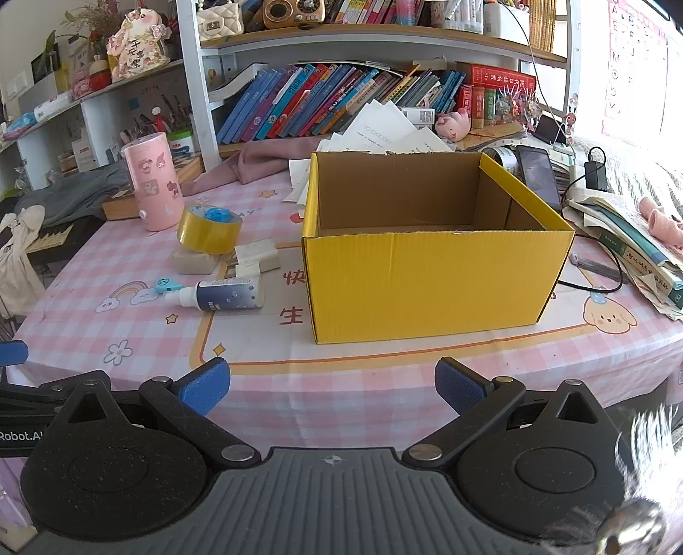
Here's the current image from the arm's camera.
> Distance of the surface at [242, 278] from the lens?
Roughly 33.5 centimeters from the viewpoint.
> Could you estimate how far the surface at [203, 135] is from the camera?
About 67.1 centimeters from the camera.
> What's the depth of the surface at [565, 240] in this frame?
Its depth is about 22.5 centimeters.
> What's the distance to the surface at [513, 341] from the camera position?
About 28.2 centimeters from the camera.
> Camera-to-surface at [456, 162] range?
Approximately 38.9 centimeters.
